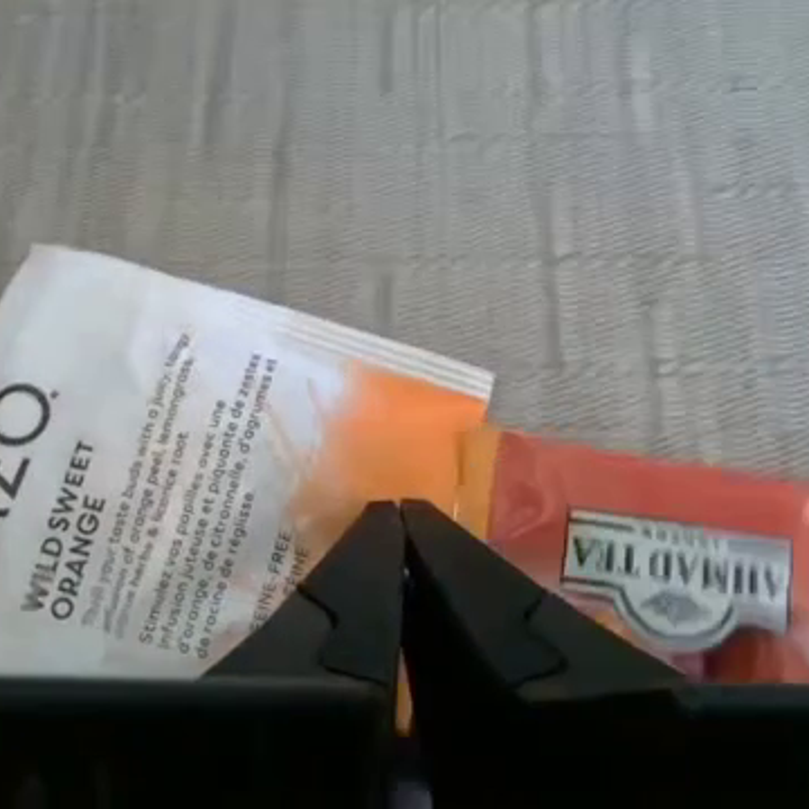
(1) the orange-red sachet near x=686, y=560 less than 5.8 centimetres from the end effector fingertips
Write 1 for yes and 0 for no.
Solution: 1
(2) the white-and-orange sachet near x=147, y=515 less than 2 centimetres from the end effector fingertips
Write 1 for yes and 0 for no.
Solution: 0
